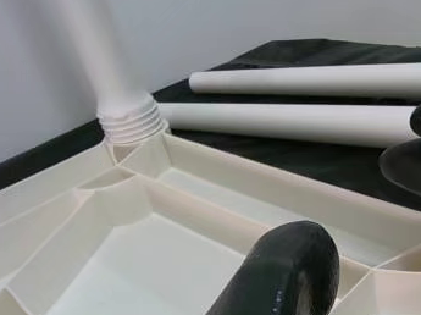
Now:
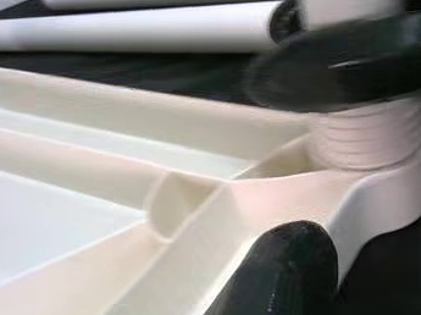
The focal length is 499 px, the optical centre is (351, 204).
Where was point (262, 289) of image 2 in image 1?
on the gripper
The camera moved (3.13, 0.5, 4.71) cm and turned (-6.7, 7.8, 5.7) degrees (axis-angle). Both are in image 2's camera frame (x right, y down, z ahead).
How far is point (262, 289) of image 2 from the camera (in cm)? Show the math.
Match in image 1: it moves with the camera, so can't triangulate
Estimated depth ≈ 6.9 cm
